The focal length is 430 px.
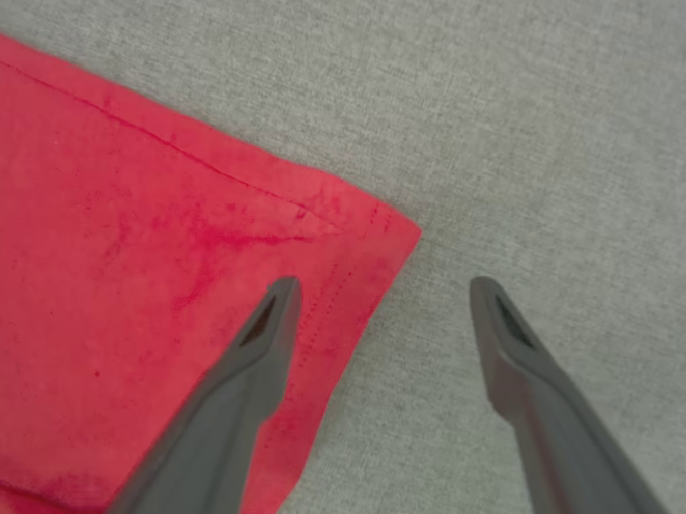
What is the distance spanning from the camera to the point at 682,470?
0.154 meters

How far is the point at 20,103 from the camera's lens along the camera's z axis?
152 millimetres

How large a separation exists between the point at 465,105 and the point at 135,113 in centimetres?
11.3

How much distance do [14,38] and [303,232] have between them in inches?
4.77

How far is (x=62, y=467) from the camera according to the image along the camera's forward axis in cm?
15.2

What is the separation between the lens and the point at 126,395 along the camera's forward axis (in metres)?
0.151

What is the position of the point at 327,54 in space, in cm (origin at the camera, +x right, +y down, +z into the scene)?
(-0.5, -7.1, 15.0)

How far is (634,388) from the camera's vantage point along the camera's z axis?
0.501 feet

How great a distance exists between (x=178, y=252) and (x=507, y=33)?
0.140m

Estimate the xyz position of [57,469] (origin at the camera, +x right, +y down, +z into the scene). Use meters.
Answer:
(-0.100, 0.074, 0.152)

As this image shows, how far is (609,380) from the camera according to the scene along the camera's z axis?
152 millimetres

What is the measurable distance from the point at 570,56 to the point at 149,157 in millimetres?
154

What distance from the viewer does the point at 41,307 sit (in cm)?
15.2

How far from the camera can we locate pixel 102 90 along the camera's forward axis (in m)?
0.149

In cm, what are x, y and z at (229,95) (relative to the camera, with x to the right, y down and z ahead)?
(-3.9, -5.6, 15.1)

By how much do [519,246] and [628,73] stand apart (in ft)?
0.256

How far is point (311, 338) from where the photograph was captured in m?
0.146

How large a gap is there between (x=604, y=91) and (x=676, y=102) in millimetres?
30
